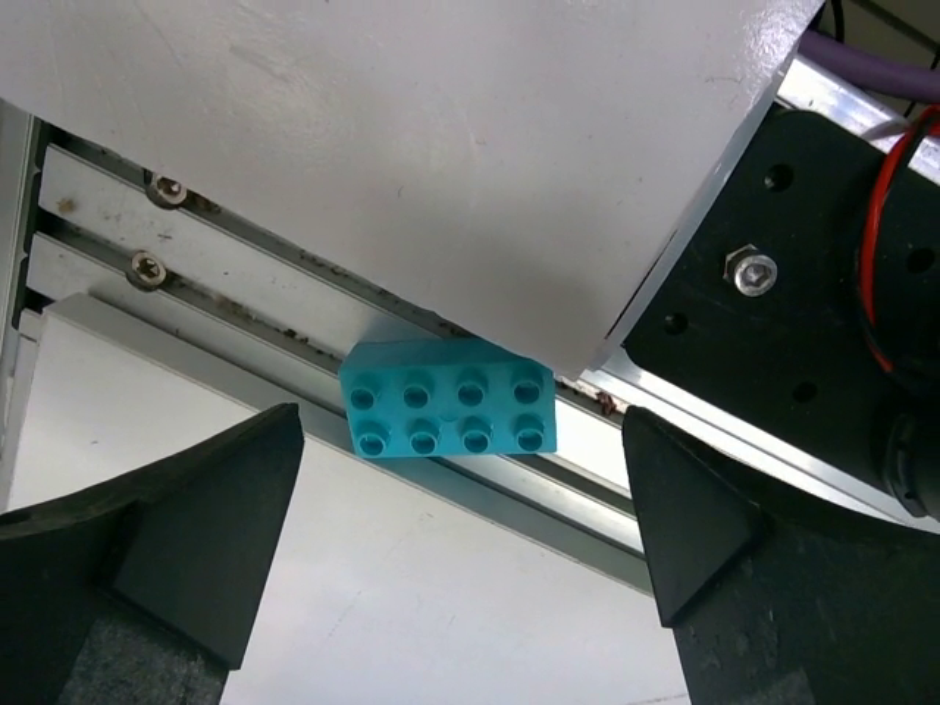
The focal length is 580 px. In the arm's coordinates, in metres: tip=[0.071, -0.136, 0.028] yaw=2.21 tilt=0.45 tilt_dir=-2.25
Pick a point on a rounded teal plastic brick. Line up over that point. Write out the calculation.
Rounded teal plastic brick: at (422, 397)
Where the gripper would land: (470, 389)
Error right in the picture ≈ -0.014 m
Error up in the picture ≈ -0.004 m
Picture right, in the arm's axes = (cos(yaw), sin(yaw)) = (cos(2.21), sin(2.21)) = (-0.597, 0.803)
Picture up, in the arm's axes = (-sin(yaw), cos(yaw)) = (-0.803, -0.597)
Move = error right · picture right + error up · picture up = -0.014 · (-0.597, 0.803) + (-0.004) · (-0.803, -0.597) = (0.012, -0.009) m
New position = tip + move = (0.071, -0.136) + (0.012, -0.009) = (0.083, -0.145) m
Distance to move = √(0.012² + (-0.009)²) = 0.015 m
Lined up already (within 0.02 m)? 0.015 < 0.02, so yes
